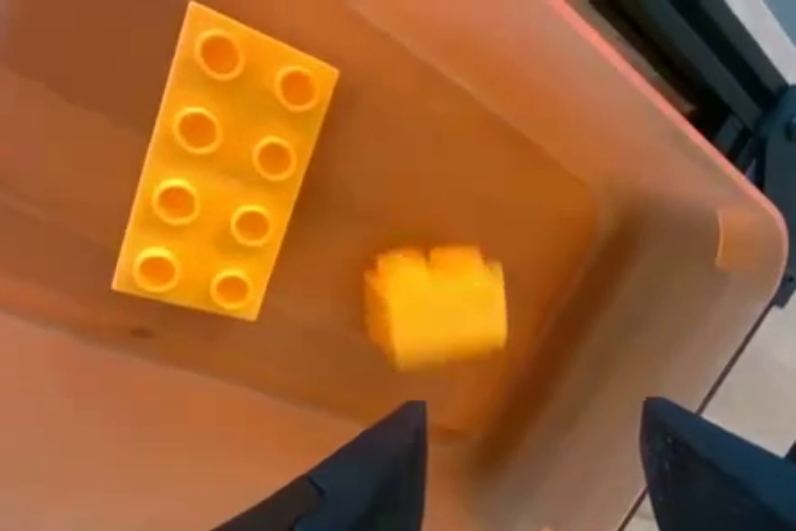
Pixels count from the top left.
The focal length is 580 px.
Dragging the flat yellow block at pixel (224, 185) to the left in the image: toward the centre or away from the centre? away from the centre
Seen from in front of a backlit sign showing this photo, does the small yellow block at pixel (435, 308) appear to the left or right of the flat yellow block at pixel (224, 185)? right
